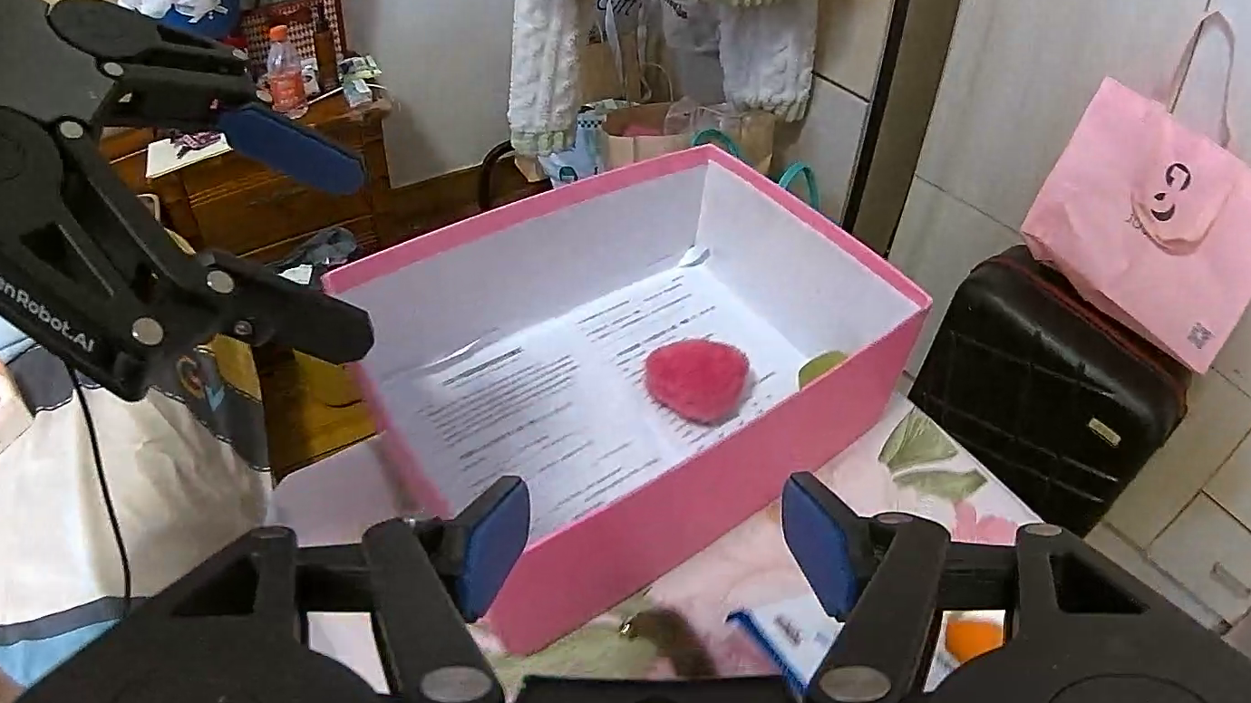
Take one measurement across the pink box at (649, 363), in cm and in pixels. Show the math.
Physical size ≈ 22.9 cm
Endpoints: (544, 194), (745, 518)
Apparent size = √((745 − 544)² + (518 − 194)²) = 381 px
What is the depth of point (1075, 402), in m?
0.724
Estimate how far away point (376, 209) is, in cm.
121.4
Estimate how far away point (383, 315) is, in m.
0.380
